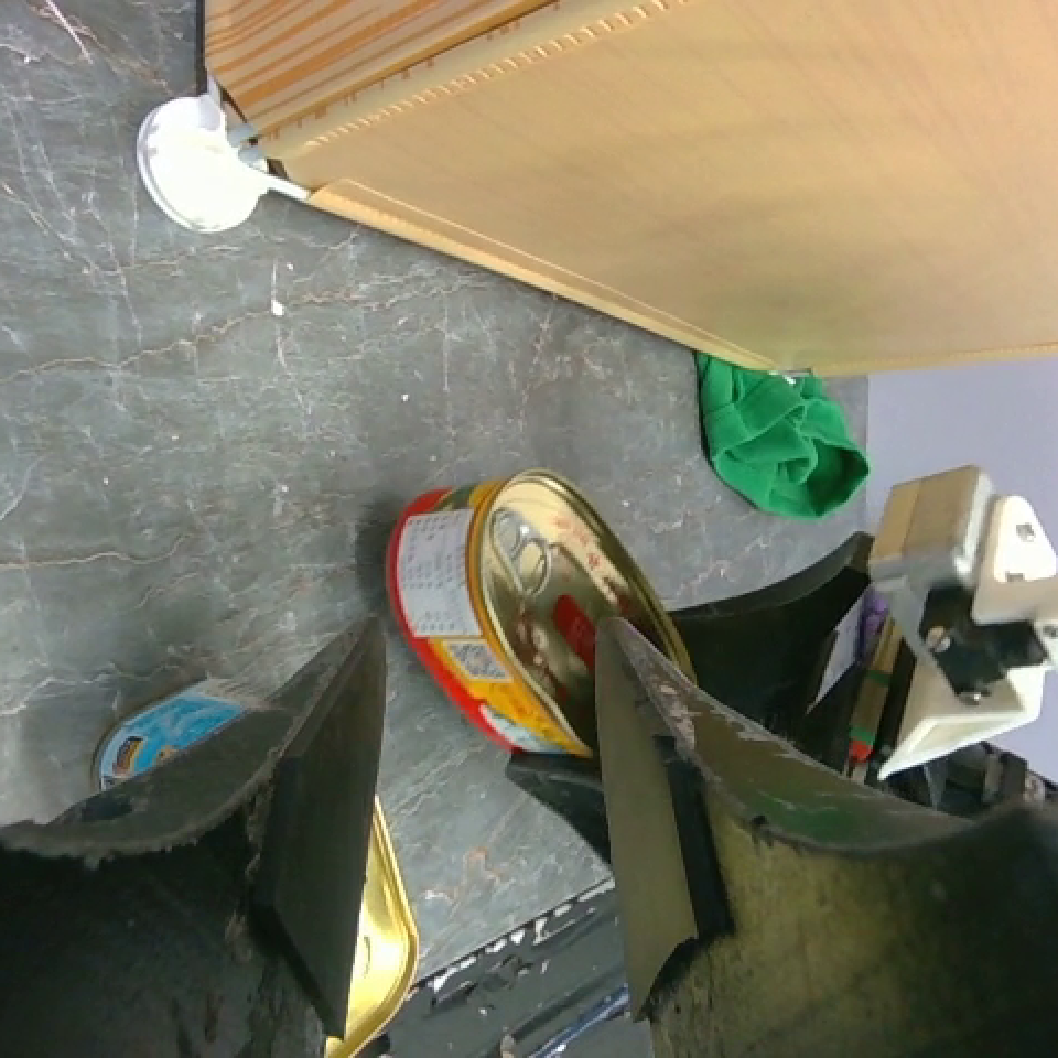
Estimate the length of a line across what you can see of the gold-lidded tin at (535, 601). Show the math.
True size ≈ 8.1 cm
Edges: (440, 679), (616, 536)
Apparent size = √((616 − 440)² + (679 − 536)²) = 227 px
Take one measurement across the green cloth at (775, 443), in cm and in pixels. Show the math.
True size ≈ 8.5 cm
Edges: (763, 507), (789, 379)
Apparent size = √((789 − 763)² + (507 − 379)²) = 131 px
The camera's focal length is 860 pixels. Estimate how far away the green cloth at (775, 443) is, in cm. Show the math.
Depth = focal length × true size ÷ apparent size = 860 × 8.5 ÷ 131 = 55.8 cm
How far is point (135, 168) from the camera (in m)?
0.232
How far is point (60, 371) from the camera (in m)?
0.217
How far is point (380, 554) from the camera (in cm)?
30.4
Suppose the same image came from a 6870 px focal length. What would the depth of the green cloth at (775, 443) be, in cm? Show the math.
Depth = focal length × true size ÷ apparent size = 6870 × 8.5 ÷ 131 = 445.8 cm
